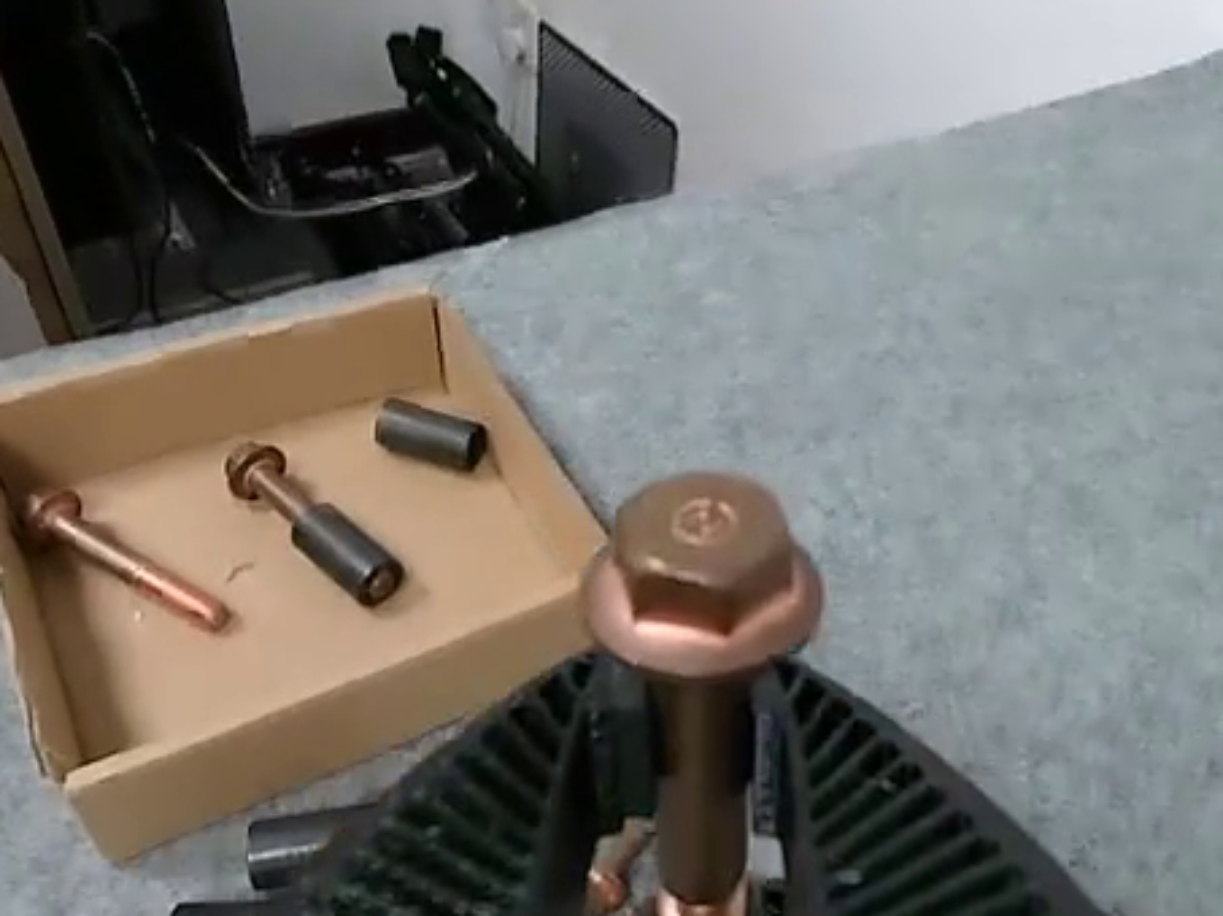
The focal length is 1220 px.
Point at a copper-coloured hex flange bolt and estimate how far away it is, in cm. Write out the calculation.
Position in the image: (49, 514)
Edge pixels: (30, 501), (231, 611)
Size in the image = √((231 − 30)² + (611 − 501)²) = 229 px
Physical size ≈ 7.8 cm
Depth = focal length × physical size / size in the image = 1220 × 7.8 / 229 = 41.6 cm
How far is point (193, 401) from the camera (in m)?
0.439
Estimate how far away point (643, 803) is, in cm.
12.2
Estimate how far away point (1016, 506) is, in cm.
44.9
